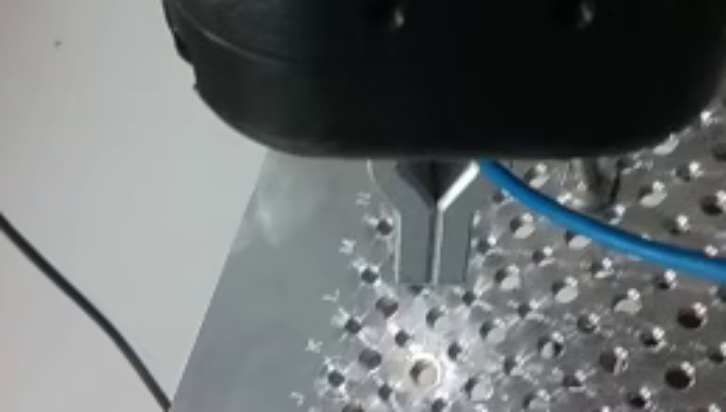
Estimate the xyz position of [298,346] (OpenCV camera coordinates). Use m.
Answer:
(-0.024, 0.052, 0.315)

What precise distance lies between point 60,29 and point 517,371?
1146mm

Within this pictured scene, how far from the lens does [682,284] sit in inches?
10.93

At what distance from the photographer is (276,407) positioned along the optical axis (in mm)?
308

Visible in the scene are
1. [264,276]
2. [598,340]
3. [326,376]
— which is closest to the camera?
[598,340]

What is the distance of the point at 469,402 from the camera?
0.29 meters

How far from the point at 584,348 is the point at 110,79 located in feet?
3.38

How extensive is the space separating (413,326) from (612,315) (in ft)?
0.22

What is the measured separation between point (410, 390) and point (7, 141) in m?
1.05

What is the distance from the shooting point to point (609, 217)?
297 mm

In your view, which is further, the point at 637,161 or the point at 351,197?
the point at 351,197

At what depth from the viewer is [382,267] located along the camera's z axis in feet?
1.03

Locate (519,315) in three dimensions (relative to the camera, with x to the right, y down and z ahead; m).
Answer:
(0.054, 0.037, 0.292)

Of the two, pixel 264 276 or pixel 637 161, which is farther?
pixel 264 276

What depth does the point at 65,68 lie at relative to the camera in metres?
1.23

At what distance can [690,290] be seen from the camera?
276mm

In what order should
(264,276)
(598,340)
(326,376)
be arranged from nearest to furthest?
(598,340) → (326,376) → (264,276)

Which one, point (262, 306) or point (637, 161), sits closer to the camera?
point (637, 161)

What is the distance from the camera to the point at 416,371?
0.30 metres

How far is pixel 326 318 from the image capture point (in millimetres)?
315

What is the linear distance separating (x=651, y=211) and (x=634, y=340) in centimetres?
4.5

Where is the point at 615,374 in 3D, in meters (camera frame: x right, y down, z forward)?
(0.081, 0.054, 0.274)

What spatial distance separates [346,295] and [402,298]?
2.2cm
